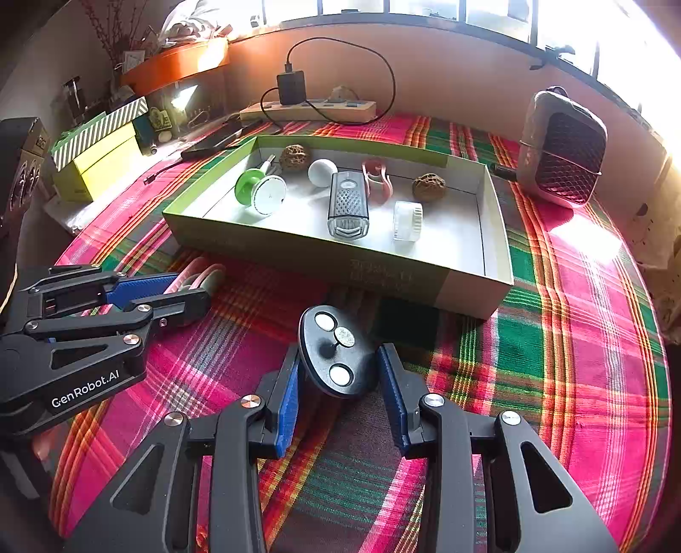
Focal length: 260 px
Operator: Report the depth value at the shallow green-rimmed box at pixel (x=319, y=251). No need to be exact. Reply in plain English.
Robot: As far as I can tell, the shallow green-rimmed box at pixel (x=319, y=251) is 14 centimetres from the camera.
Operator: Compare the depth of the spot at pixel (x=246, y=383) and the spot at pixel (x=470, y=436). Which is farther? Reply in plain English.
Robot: When the spot at pixel (x=246, y=383) and the spot at pixel (x=470, y=436) are compared by camera distance, the farther is the spot at pixel (x=246, y=383).
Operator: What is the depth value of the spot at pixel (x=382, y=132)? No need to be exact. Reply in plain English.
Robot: Looking through the camera, the spot at pixel (x=382, y=132) is about 33 centimetres away.
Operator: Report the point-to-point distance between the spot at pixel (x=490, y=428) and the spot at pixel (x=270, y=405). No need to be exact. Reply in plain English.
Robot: The spot at pixel (x=270, y=405) lies at a distance from the spot at pixel (x=490, y=428) of about 7 centimetres.
